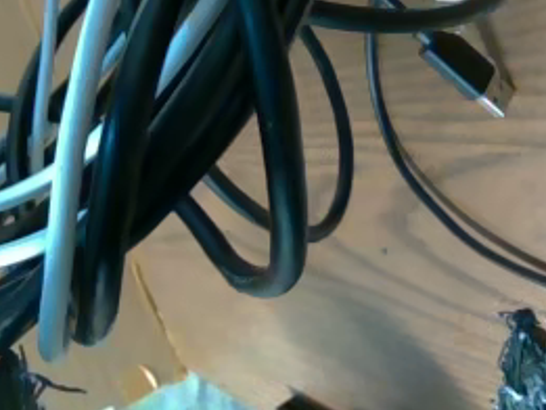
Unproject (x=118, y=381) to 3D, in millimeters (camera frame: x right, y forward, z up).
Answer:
(-202, 899, -229)

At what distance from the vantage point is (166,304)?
85.9 cm

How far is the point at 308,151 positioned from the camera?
0.39 metres

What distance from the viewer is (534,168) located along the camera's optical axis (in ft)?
0.84

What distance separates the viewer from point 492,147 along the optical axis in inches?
10.63

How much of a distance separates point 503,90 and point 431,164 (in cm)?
6.1

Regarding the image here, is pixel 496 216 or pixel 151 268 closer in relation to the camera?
pixel 496 216

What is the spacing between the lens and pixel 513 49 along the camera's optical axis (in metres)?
0.24

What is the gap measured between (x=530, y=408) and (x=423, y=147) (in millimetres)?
230

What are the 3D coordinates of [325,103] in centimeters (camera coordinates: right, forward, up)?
(2.7, 35.5, 5.4)

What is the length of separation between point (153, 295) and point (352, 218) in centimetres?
56.5

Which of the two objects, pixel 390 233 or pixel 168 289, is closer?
pixel 390 233

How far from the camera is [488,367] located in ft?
1.11

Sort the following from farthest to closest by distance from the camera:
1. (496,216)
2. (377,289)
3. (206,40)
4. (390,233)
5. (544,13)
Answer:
(377,289)
(390,233)
(496,216)
(544,13)
(206,40)

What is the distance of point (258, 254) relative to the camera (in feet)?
1.72

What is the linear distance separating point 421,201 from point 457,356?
8.9cm

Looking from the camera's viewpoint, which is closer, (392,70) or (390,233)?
(392,70)

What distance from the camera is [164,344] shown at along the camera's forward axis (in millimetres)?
925

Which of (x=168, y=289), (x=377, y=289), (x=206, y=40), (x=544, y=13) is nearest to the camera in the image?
(x=206, y=40)

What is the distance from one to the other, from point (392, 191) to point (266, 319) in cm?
25.7

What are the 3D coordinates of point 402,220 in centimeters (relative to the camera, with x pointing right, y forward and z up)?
(6.5, 34.4, -0.7)

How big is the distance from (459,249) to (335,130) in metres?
0.09

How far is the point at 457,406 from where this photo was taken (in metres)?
0.38
